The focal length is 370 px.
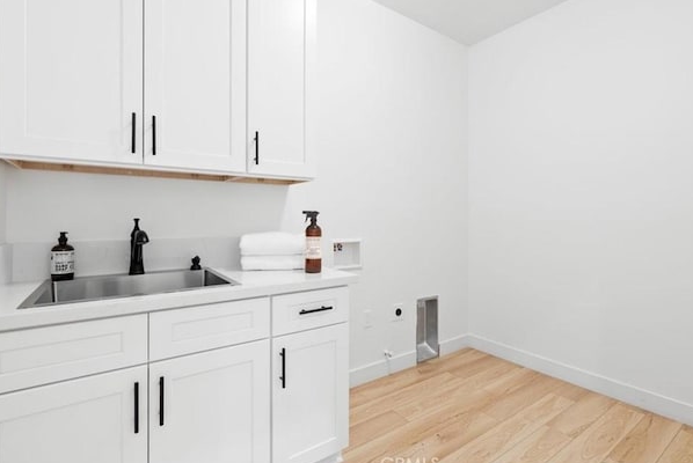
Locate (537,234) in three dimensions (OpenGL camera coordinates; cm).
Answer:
(142, -2, -273)

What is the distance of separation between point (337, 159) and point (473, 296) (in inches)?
68.7

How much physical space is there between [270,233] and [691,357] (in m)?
2.41

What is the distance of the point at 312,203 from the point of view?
2.29 m

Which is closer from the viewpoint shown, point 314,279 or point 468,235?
point 314,279

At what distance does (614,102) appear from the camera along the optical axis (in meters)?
2.29

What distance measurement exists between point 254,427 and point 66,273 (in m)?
1.00

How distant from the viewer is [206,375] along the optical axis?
1327 mm

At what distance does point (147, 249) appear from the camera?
5.79 feet

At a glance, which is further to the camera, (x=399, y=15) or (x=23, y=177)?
(x=399, y=15)

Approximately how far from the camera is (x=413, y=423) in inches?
80.6

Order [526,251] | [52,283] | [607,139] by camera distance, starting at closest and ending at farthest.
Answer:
[52,283] < [607,139] < [526,251]

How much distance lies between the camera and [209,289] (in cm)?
133

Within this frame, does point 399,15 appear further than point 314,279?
Yes

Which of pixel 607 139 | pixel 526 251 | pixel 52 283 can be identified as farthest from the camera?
pixel 526 251

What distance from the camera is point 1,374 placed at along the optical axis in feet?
3.31

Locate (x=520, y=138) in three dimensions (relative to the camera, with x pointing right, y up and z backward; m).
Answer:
(1.34, 0.72, -2.81)

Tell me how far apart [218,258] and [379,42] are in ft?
6.05

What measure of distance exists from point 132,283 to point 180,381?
618 mm

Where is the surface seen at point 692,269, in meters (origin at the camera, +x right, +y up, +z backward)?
(1.91, -0.21, -2.03)

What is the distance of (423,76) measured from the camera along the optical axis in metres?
2.84

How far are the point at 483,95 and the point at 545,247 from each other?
4.42 feet

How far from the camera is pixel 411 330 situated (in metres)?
2.81
